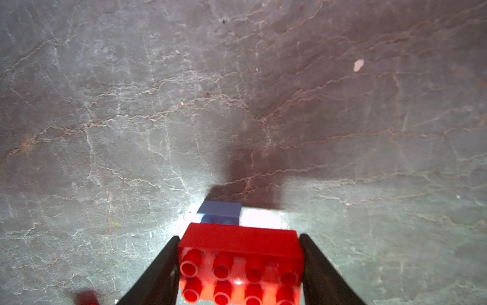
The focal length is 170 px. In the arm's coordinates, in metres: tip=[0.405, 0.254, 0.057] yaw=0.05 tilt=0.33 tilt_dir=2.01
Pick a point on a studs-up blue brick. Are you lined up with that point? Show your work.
Studs-up blue brick: at (215, 212)
Spot straight below the gripper: (241, 246)
Error right in the picture ≈ -0.023 m
Error up in the picture ≈ 0.004 m
Picture right, in the arm's axes = (cos(yaw), sin(yaw)) = (cos(0.05), sin(0.05)) = (0.999, 0.050)
Picture up, in the arm's axes = (-sin(yaw), cos(yaw)) = (-0.050, 0.999)
Move = error right × picture right + error up × picture up = -0.023 × (0.999, 0.050) + 0.004 × (-0.050, 0.999) = (-0.023, 0.003) m
Goal = tip + move = (0.405, 0.254) + (-0.023, 0.003) = (0.382, 0.257) m
Distance to move = √((-0.023)² + 0.003²) = 0.023 m
Lined up (within 0.02 m)? 0.023 ≥ 0.02, so no
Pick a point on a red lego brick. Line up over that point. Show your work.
Red lego brick: at (242, 265)
Spot straight below the gripper: (241, 246)
Error right in the picture ≈ 0.002 m
Error up in the picture ≈ 0.001 m
Picture right, in the arm's axes = (cos(yaw), sin(yaw)) = (cos(0.05), sin(0.05)) = (0.999, 0.050)
Picture up, in the arm's axes = (-sin(yaw), cos(yaw)) = (-0.050, 0.999)
Move = error right × picture right + error up × picture up = 0.002 × (0.999, 0.050) + 0.001 × (-0.050, 0.999) = (0.002, 0.001) m
Goal = tip + move = (0.405, 0.254) + (0.002, 0.001) = (0.407, 0.255) m
Distance to move = √(0.002² + 0.001²) = 0.002 m
Lined up before moving (within 0.02 m)? 0.002 < 0.02, so yes
